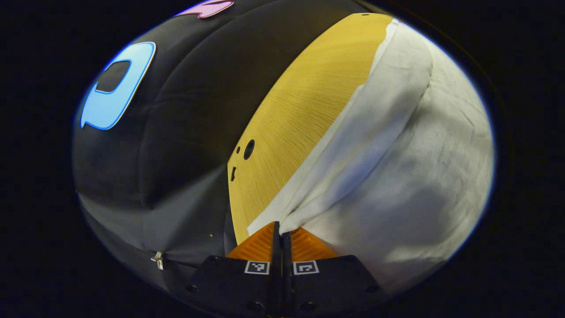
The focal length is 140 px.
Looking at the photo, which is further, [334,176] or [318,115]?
[318,115]

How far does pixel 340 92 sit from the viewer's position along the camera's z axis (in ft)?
0.46

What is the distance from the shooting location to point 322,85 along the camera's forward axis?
0.17 meters

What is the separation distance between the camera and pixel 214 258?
6.0cm

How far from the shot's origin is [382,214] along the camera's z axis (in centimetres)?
6.8

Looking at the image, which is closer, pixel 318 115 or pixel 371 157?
pixel 371 157

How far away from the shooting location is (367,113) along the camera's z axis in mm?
91

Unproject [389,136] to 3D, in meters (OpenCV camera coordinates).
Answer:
(0.073, -0.019, 0.074)

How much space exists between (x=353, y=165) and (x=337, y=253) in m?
0.08

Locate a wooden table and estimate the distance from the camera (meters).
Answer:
(304,110), 0.192 meters

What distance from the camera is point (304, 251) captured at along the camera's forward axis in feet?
0.25

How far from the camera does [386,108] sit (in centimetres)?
7.8

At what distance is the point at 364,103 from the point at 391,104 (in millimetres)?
24

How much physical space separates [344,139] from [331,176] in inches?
1.37

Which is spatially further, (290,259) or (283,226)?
(283,226)

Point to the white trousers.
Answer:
[410, 145]

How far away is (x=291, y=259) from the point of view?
0.07 meters

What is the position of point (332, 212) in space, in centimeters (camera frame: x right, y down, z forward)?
(3.9, 4.5, 9.8)
